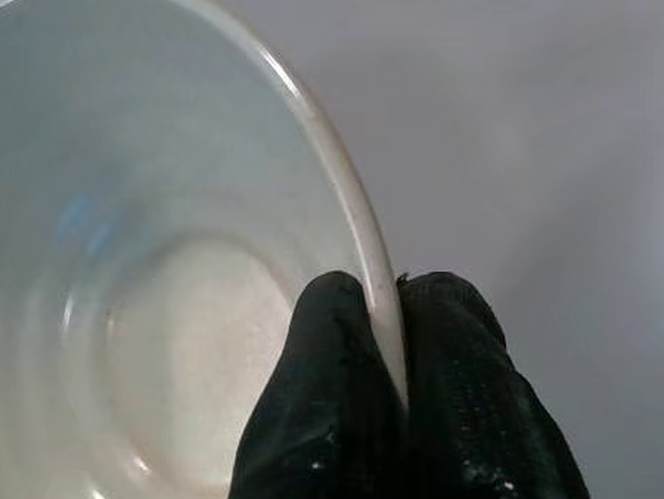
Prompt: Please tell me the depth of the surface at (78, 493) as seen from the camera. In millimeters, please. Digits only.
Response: 163

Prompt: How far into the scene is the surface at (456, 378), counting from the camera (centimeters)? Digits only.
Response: 6.8

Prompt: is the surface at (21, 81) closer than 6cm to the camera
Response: No

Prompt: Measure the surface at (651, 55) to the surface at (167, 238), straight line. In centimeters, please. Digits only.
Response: 16.7

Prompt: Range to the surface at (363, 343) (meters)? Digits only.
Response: 0.074

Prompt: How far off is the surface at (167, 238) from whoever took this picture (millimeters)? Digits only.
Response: 159

